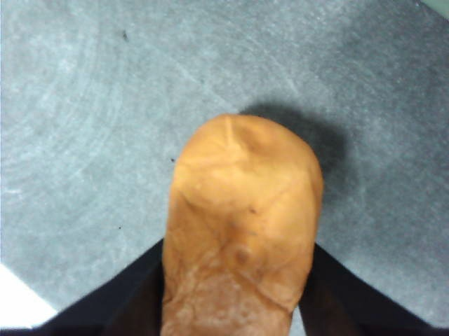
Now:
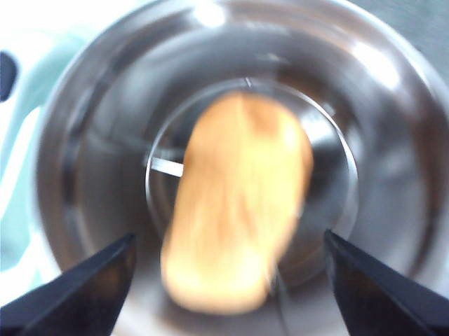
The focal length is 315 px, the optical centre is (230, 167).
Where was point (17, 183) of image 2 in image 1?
out of view
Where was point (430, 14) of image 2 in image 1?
out of view
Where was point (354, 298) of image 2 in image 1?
on the gripper
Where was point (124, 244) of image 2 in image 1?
on the gripper
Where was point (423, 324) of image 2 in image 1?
on the gripper
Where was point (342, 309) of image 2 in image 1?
on the gripper
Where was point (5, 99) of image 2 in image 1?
out of view
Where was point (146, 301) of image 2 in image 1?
out of view
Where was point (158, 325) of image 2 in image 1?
out of view
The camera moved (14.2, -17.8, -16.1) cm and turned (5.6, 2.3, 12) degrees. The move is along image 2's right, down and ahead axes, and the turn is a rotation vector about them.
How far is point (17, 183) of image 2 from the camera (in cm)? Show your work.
In image 1: out of view, so can't triangulate
Depth ≈ 17.1 cm
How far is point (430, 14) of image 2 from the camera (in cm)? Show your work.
In image 1: out of view, so can't triangulate
Depth ≈ 22.6 cm
